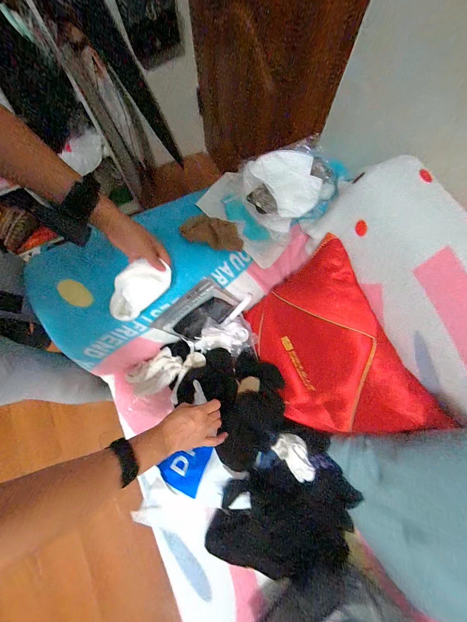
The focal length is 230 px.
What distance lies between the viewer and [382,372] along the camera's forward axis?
0.36m

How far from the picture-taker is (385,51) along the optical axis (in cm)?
32.0

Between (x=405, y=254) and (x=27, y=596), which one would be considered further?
(x=27, y=596)

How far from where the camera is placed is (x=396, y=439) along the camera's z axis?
0.38m

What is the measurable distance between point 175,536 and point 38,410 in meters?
0.92

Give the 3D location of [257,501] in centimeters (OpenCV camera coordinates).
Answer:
(5.5, 43.1, 52.6)

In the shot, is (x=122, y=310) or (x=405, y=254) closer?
(x=405, y=254)

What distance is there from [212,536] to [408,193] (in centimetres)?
75.4

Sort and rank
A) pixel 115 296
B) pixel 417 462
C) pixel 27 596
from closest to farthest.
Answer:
pixel 417 462 < pixel 115 296 < pixel 27 596

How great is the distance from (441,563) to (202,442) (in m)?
0.40

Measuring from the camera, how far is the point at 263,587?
0.50m

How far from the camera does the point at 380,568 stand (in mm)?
504

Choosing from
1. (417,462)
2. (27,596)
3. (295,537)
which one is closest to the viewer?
(417,462)

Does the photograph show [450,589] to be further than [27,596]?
No

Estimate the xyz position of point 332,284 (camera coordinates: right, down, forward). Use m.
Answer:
(0.169, -0.045, 0.397)

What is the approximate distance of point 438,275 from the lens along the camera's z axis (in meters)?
0.32

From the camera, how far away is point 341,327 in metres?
0.39

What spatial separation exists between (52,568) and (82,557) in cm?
10.2

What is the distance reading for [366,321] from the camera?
1.255 feet

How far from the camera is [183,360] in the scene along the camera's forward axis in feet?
1.94

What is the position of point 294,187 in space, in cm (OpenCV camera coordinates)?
(12.1, -24.8, 46.6)

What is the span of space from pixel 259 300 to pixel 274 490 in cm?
44.1

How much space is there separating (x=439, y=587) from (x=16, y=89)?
1077 mm
